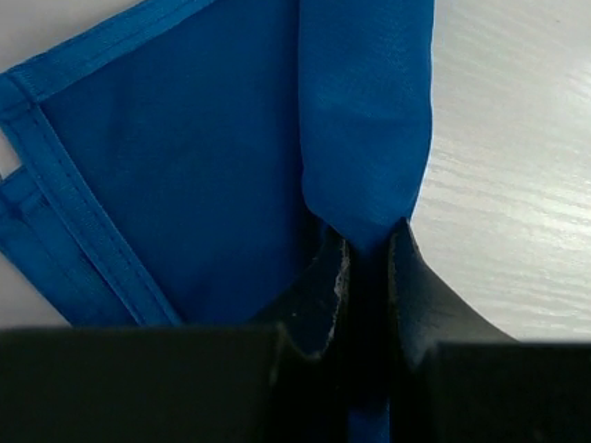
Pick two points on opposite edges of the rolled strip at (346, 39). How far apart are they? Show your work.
Physical size ≈ 3.6 cm
Opposite edges: (298, 39), (431, 41)
Apparent size = sqrt((431 - 298)^2 + (41 - 39)^2) = 133 px
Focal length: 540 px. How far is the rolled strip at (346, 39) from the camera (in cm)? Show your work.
Distance from the camera = focal length * physical size / apparent size = 540 * 3.6 / 133 = 14.6 cm
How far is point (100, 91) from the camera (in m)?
0.130
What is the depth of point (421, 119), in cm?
14.5
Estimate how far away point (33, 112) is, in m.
0.123
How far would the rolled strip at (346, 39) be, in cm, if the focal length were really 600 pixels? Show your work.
Distance from the camera = focal length * physical size / apparent size = 600 * 3.6 / 133 = 16.2 cm
